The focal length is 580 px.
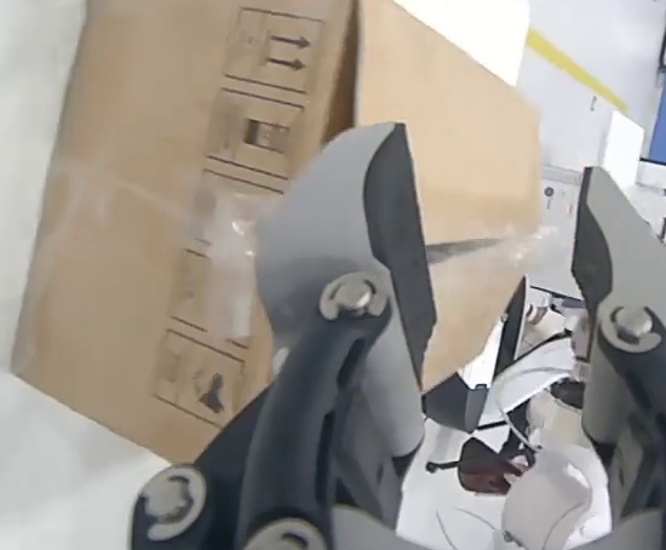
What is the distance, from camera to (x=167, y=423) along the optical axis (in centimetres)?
31.0

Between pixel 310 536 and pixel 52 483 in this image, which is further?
pixel 52 483

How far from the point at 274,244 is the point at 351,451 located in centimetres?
4.1

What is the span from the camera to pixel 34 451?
0.402m

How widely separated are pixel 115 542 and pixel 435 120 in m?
0.372

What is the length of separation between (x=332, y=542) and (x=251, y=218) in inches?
8.53

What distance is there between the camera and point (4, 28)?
1.001ft

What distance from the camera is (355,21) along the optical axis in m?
0.245

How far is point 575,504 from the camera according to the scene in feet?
1.320

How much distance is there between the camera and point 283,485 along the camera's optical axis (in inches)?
2.89

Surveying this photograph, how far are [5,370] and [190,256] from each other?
0.145 meters

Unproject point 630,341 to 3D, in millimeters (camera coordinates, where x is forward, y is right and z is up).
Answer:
(78, 42, -10)

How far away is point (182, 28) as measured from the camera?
0.956 feet

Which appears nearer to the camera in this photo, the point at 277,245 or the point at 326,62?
the point at 277,245

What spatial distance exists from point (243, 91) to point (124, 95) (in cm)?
7.6

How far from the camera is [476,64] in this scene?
0.354m

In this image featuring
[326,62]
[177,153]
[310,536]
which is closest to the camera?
[310,536]

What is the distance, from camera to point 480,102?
0.366 m

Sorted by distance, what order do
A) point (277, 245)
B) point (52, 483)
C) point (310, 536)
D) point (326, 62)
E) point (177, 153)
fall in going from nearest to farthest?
point (310, 536), point (277, 245), point (326, 62), point (177, 153), point (52, 483)

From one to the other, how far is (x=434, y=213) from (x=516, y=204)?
15.6 cm

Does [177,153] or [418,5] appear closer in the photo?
[177,153]

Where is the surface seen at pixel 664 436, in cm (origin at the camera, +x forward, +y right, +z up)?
(6.5, 3.9, -2.0)

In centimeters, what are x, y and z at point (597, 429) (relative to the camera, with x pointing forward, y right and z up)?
(8.5, 3.9, -2.4)
